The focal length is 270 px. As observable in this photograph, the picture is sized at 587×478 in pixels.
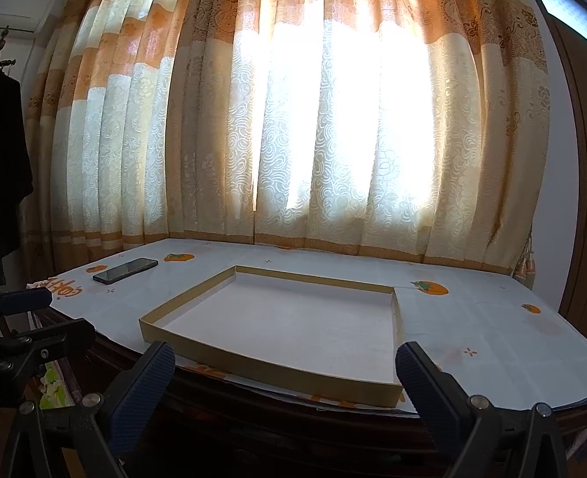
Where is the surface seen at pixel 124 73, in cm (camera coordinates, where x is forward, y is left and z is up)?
(75.6, 65.0, 68.2)

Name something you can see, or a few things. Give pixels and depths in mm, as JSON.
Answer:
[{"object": "black phone", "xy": [125, 269], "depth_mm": 518}, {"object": "shallow cardboard tray", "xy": [264, 369], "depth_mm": 227}]

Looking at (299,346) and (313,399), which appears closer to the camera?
(313,399)

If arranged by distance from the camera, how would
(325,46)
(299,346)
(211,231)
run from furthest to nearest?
(211,231), (325,46), (299,346)

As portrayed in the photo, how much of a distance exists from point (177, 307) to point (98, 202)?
844 mm

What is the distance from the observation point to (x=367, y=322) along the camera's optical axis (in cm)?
36.9

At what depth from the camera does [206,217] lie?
0.84 m

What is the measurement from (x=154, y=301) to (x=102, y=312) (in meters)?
0.10

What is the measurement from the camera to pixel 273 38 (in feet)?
2.10

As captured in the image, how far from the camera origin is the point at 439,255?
2.215 ft

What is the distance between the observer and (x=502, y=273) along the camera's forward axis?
624 mm

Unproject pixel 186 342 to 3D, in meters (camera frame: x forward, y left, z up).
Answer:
(0.255, 0.114, -0.108)

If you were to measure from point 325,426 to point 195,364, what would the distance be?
150 millimetres

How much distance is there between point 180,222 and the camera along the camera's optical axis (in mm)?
874

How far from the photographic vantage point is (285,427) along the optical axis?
210 millimetres

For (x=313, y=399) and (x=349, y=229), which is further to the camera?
(x=349, y=229)

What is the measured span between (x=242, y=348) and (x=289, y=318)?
9.7 cm

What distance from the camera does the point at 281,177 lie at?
73.9 centimetres
